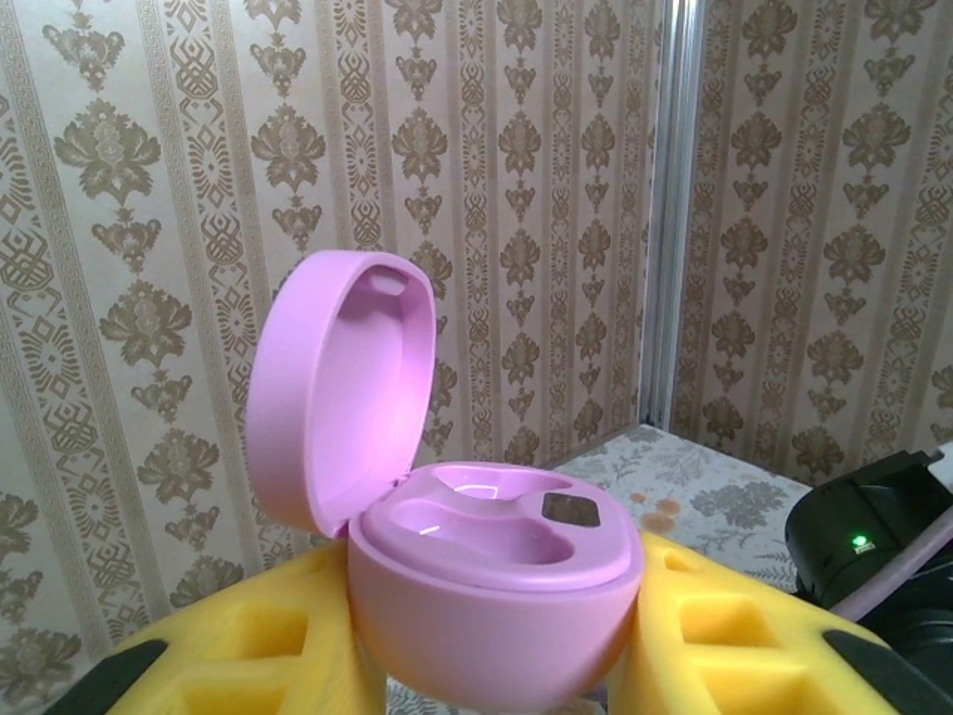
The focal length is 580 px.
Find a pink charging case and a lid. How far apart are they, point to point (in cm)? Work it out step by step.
Pink charging case: at (495, 574), depth ~ 6.1 cm
Lid: at (343, 373), depth ~ 9.4 cm
Difference across the image ~ 3.1 cm
Depth difference = 9.4 - 6.1 = 3.3 cm
Straight-line distance = sqrt(difference across the image**2 + depth difference**2) = sqrt(3.1**2 + 3.3**2) = 4.5 cm
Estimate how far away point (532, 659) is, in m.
0.062
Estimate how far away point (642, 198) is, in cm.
85.7
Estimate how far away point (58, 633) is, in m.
0.497
